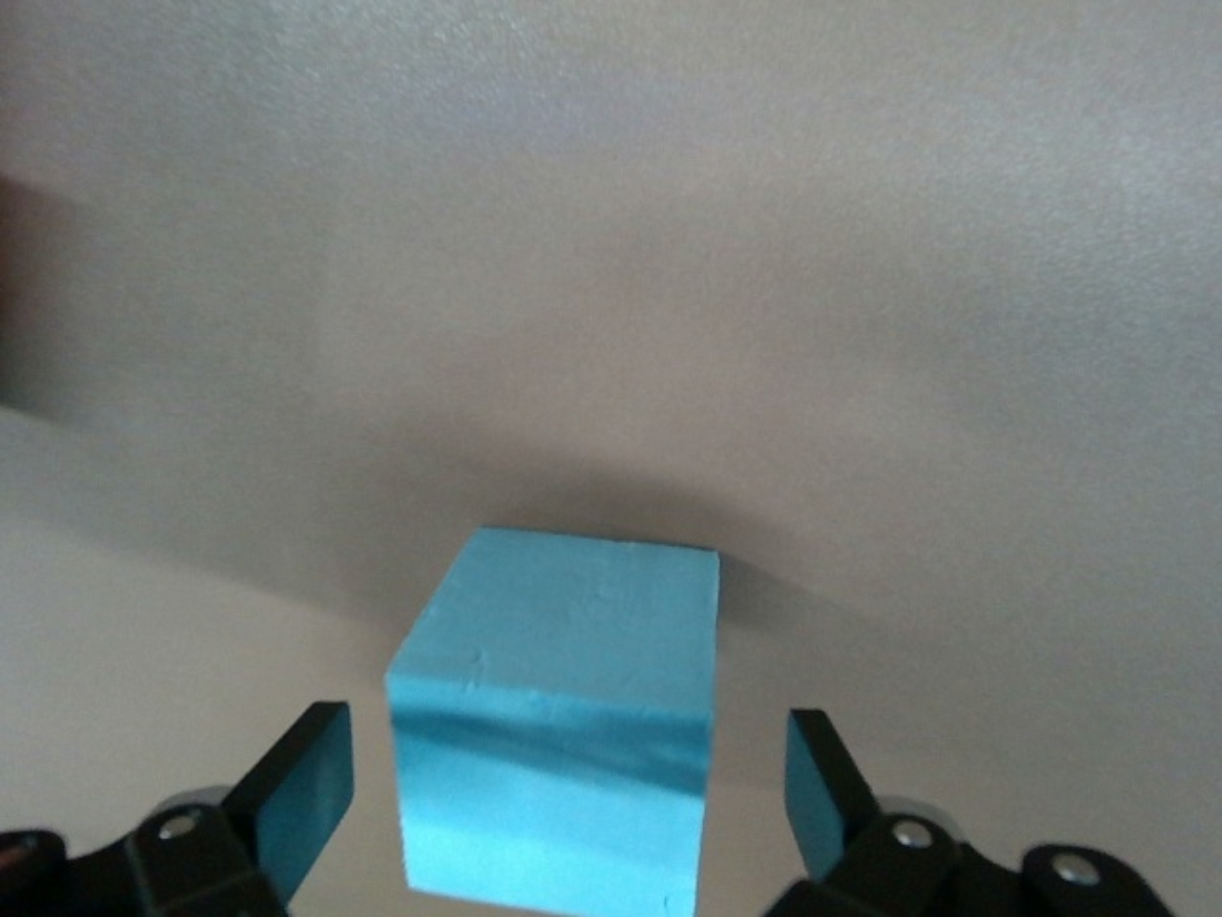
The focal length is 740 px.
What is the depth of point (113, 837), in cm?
26.1
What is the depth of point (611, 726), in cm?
13.3
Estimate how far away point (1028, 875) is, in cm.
9.7
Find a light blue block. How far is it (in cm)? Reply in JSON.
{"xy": [548, 682], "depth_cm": 13.6}
